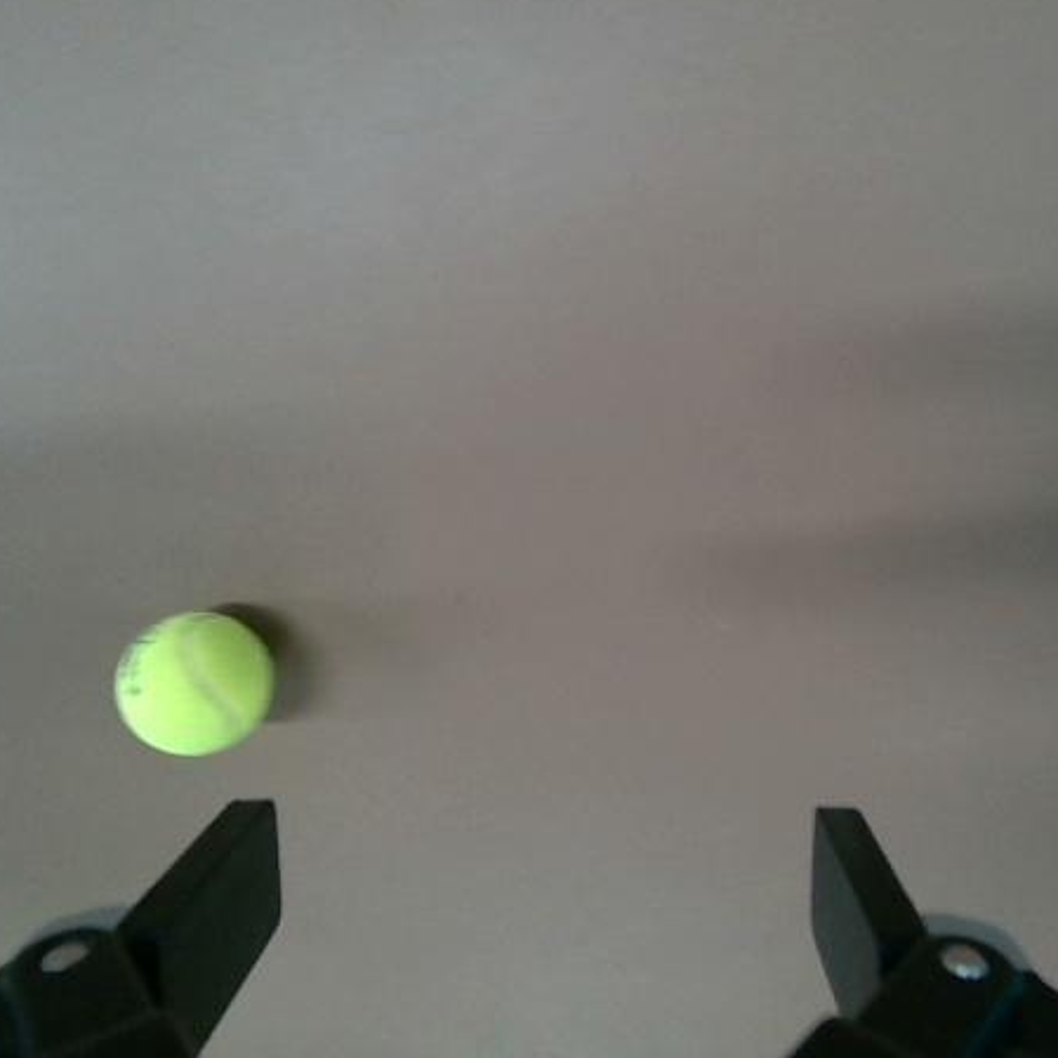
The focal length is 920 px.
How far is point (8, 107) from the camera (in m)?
0.387
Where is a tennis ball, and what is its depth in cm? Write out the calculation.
Position in the image: (196, 670)
Endpoints: (194, 613), (194, 755)
Span in the image = 755 − 613 = 142 px
True span ≈ 6.1 cm
Depth = focal length × true span ÷ span in the image = 920 × 6.1 ÷ 142 = 39.5 cm
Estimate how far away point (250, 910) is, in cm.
14.0
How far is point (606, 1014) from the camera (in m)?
0.491
